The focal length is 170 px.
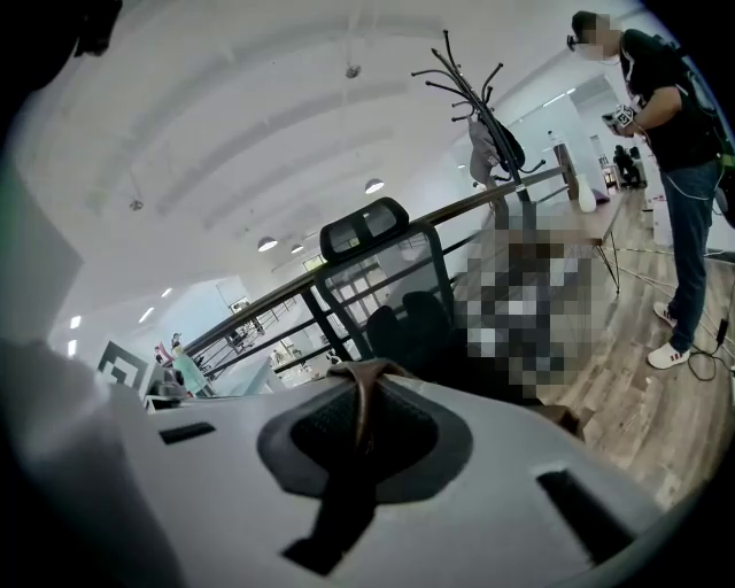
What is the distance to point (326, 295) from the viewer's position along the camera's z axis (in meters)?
0.666

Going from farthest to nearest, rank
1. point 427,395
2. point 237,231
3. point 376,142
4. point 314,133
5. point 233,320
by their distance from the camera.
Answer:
point 237,231, point 376,142, point 314,133, point 233,320, point 427,395

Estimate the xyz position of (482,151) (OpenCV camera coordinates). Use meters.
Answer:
(0.440, -0.533, 0.484)

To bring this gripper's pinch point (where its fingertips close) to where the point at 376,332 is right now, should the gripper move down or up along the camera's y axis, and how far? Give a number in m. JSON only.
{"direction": "down", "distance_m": 0.111}

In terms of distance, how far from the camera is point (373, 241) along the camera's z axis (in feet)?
2.137

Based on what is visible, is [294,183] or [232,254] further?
[232,254]

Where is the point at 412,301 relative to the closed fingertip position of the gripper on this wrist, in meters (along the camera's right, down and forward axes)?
(0.177, -0.009, 0.536)

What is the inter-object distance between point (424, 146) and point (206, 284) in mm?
6963

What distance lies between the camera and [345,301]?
26.05 inches

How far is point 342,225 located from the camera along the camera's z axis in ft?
2.164

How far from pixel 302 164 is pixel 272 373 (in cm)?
411.7

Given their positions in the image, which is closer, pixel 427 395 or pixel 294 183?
pixel 427 395

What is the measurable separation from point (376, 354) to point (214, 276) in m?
6.288

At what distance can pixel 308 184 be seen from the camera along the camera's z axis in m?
3.772

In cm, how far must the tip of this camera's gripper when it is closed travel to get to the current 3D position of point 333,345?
86.3

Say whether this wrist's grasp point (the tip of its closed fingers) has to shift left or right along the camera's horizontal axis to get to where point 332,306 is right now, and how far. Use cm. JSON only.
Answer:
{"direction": "left", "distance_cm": 13.2}

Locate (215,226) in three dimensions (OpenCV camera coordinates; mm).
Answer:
(-3804, -1571, 3349)

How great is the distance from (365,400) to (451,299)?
2.049ft

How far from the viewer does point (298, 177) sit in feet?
11.345

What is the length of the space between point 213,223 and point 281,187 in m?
1.930

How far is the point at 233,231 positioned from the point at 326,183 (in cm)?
279.5

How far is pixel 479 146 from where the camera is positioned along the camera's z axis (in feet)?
1.582

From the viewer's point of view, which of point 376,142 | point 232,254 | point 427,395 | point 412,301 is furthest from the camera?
point 232,254

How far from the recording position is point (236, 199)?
3.082 meters

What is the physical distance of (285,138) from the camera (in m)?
2.392

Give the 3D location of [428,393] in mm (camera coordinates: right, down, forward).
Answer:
(30, 51, 75)

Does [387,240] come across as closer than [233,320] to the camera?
Yes
